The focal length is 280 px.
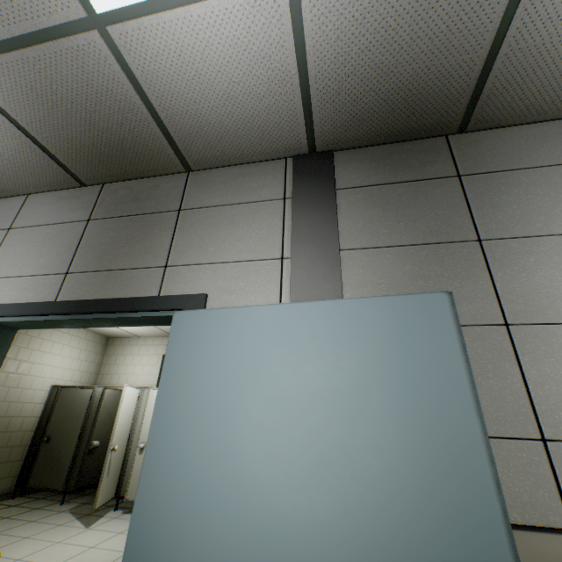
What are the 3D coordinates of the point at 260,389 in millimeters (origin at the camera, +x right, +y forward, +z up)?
(-96, 1312, -507)

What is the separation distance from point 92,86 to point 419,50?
6.22ft

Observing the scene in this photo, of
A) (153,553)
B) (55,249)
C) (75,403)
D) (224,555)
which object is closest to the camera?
(224,555)

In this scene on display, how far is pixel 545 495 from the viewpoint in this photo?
1078mm

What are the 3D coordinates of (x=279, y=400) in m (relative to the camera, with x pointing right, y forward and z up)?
(-0.01, 1.27, -0.54)

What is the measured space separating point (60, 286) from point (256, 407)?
5.78 ft

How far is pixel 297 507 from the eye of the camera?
108cm

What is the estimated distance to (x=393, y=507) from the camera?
3.28 ft

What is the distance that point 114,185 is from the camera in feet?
7.97

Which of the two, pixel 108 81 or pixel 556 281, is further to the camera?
pixel 108 81

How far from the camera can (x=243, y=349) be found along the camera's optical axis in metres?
1.42

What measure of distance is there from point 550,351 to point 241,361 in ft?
4.68

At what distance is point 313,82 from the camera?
5.41 ft

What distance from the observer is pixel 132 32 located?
146 centimetres

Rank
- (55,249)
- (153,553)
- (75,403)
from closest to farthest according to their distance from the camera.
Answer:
1. (153,553)
2. (55,249)
3. (75,403)

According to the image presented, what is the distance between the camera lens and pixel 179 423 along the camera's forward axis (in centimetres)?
135

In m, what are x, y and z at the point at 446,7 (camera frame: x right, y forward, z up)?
(0.79, 1.33, 1.30)

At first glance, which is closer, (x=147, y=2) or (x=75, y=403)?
(x=147, y=2)

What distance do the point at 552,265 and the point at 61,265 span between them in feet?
10.3

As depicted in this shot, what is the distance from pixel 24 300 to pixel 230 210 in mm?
1645

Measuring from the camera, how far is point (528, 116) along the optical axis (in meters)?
1.79

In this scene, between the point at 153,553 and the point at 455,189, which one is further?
the point at 455,189

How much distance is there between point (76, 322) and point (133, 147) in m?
1.33
